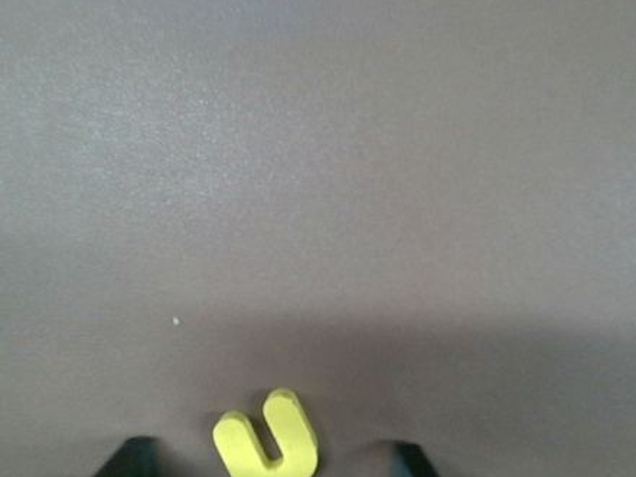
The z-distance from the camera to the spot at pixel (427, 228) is 149mm.
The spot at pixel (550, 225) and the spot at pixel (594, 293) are 22mm apart.
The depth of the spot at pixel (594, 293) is 148mm.
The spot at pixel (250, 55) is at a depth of 152mm.
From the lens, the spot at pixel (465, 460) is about 147mm away.
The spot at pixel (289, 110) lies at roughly 151mm from the camera.
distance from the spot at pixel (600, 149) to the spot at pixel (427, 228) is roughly 51mm
